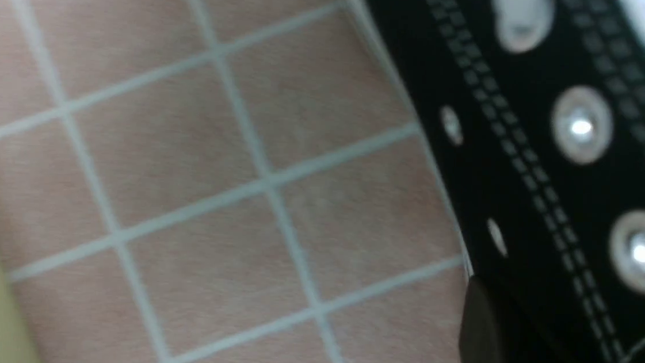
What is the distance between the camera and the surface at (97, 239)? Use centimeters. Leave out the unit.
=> 16.3
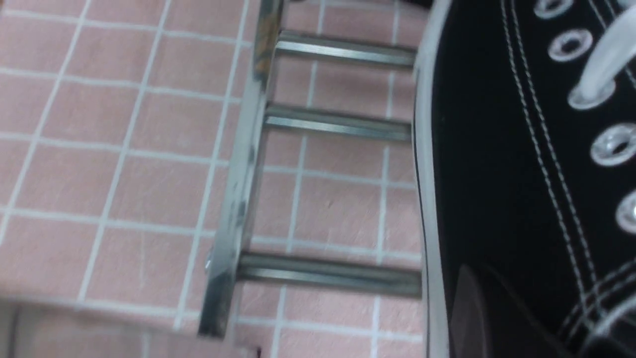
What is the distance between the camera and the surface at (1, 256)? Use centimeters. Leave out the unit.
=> 23.4
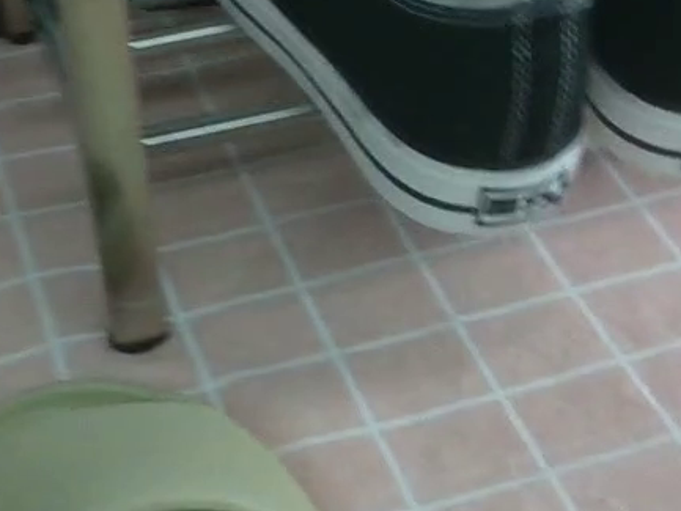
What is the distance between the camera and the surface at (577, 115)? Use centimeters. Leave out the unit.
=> 44.1
